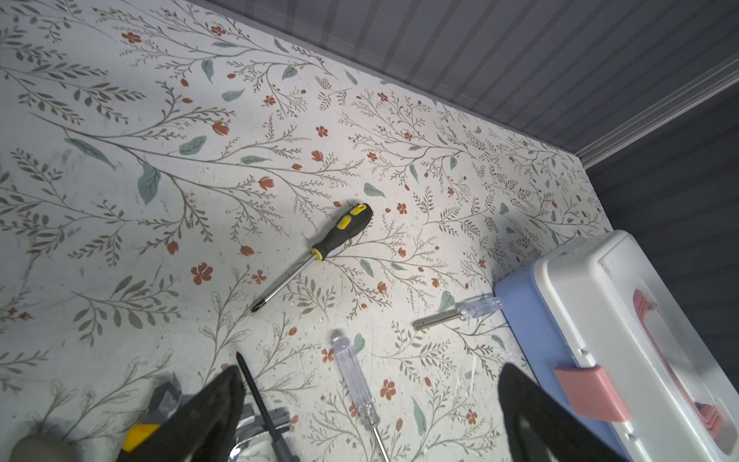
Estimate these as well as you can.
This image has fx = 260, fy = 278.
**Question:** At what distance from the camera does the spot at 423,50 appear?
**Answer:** 0.459 m

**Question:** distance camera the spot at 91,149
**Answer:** 0.222 m

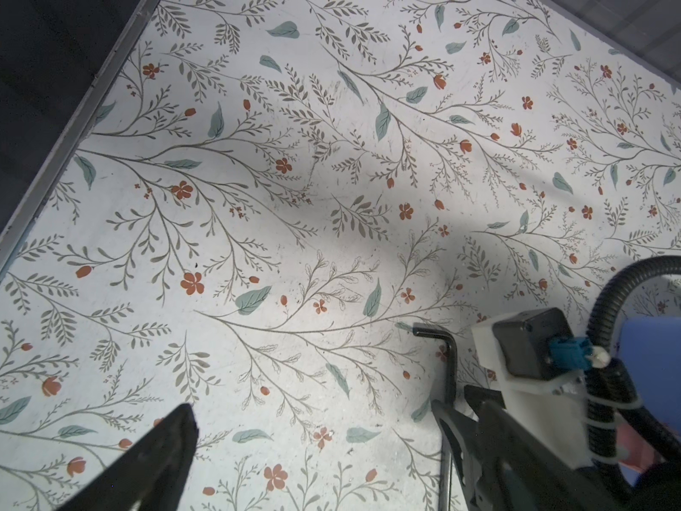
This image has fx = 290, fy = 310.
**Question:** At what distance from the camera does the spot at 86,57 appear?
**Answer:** 0.268 m

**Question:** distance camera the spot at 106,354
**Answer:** 0.219 m

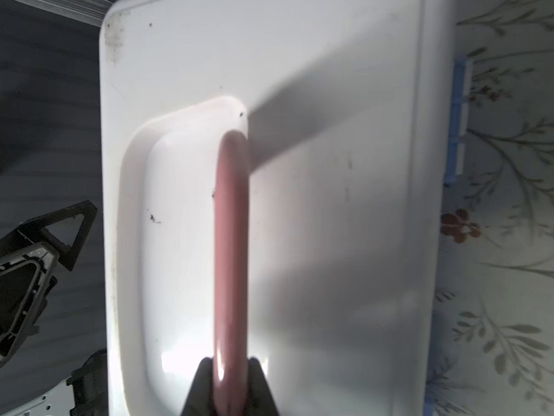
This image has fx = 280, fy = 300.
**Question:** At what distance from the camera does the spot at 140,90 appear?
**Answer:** 0.107 m

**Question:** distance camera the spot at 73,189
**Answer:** 0.664 m

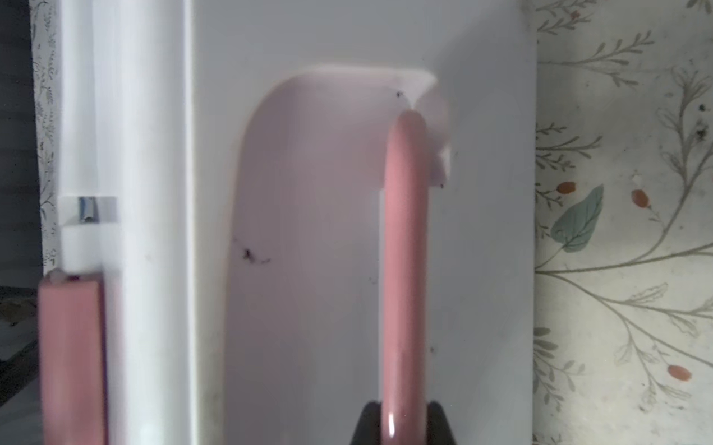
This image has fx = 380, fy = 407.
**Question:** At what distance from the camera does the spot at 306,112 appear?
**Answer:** 0.086 m

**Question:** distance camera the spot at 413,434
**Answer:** 0.071 m

